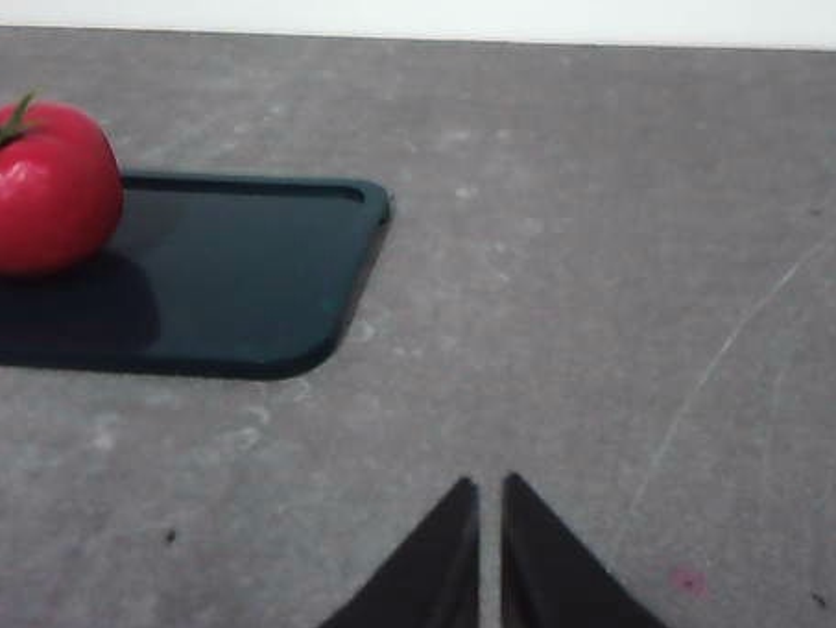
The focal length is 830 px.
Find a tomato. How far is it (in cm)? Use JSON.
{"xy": [21, 185], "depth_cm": 33.9}
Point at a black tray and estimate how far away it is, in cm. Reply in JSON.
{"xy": [231, 277], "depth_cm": 37.9}
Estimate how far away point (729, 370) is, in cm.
33.2
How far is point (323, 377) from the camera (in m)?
0.326
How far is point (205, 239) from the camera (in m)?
0.410
